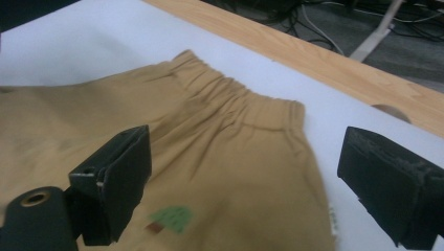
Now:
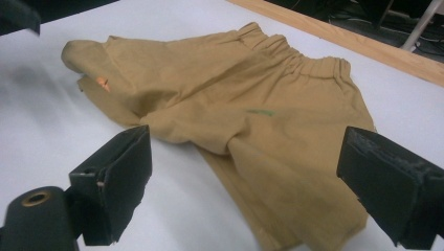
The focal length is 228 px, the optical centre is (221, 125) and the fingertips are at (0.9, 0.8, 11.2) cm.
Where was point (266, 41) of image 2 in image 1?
[201, 78]
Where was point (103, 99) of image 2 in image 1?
out of view
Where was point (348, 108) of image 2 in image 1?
[299, 180]
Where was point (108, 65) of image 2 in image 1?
out of view
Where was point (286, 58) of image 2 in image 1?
[225, 102]
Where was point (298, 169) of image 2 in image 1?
out of view
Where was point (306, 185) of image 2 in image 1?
out of view
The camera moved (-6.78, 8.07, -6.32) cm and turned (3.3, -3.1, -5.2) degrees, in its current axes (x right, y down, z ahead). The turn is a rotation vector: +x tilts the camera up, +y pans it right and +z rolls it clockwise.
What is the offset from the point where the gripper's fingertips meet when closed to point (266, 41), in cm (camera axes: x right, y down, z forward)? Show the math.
Match in image 1: (201, 78)
Lens distortion: small
With the camera's turn undone = (201, 78) rotated by (-3.3, 3.1, 5.2) degrees = (217, 91)
Shift in y = 91 - 41 = 50 px
Pixels from centre = 91 - 125 = -34 px
Depth = (focal length * move down - pixels from centre * move ahead) / shift = (228 * 8.07 - (-34) * (-6.32)) / 50 = (1839.96 - 214.88) / 50 = 1625.08 / 50 = 32.5 cm
Right of the camera ≈ 6.5 cm
Down from the camera ≈ -12.1 cm
Offset = (right, down, depth) - fingertips = (6.5, -12.1, 32.5) - (0.9, 0.8, 11.2) = (5.6, -12.9, 21.3) cm
Would closing now pinch that exact spot? no
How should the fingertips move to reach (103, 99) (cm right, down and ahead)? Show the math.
Match in image 1: out of view, so can't triangulate
Depth by eye ≈ 27.3 cm
Right of the camera = (x - centre x) * depth / focal length = (103 - 221) * 27.3 / 228 = -14.1 cm
Down from the camera = (y - centre y) * depth / focal length = (99 - 125) * 27.3 / 228 = -3.1 cm
Offset = (right, down, depth) - fingertips = (-14.1, -3.1, 27.3) - (0.9, 0.8, 11.2) = (-15.0, -3.9, 16.1) cm
Would closing now pinch that exact spot? no
